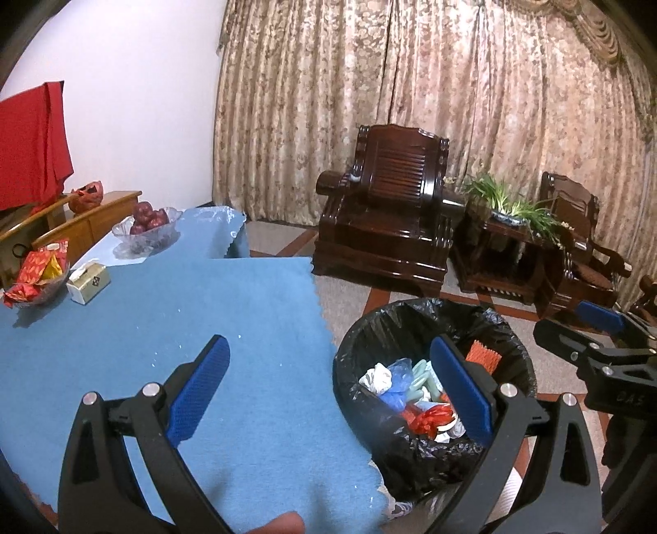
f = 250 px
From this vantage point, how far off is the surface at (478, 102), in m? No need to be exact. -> Approx. 1.41 meters
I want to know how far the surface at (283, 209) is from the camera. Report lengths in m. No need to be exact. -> Approx. 2.38 meters
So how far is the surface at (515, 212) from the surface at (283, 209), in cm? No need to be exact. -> Approx. 199 centimeters
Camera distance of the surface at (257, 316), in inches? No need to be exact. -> Approx. 18 inches
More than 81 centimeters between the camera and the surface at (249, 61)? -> Yes
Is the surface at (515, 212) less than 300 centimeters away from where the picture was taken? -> Yes
